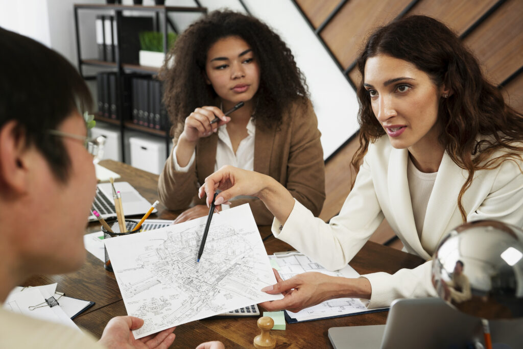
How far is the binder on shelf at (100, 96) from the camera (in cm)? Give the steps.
Opposite edges: (100, 72), (100, 115)
Physical size: about 36.3 cm
Apparent size = 115 - 72 = 43 px
Focal length: about 450 px
Depth = focal length * physical size / apparent size = 450 * 36.3 / 43 = 379.9 cm
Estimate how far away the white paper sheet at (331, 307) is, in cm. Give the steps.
Opposite edges: (268, 255), (382, 309)
Physical size: about 33.3 cm
Apparent size = sqrt((382 - 268)^2 + (309 - 255)^2) = 126 px
Depth = focal length * physical size / apparent size = 450 * 33.3 / 126 = 118.9 cm
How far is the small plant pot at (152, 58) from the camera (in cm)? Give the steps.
Opposite edges: (139, 57), (164, 60)
Physical size: about 19.6 cm
Apparent size = sqrt((164 - 139)^2 + (60 - 57)^2) = 25 px
Depth = focal length * physical size / apparent size = 450 * 19.6 / 25 = 352.8 cm
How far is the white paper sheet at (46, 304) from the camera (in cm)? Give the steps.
Opposite edges: (4, 307), (80, 329)
Physical size: about 17.9 cm
Apparent size = sqrt((80 - 4)^2 + (329 - 307)^2) = 79 px
Depth = focal length * physical size / apparent size = 450 * 17.9 / 79 = 102.0 cm
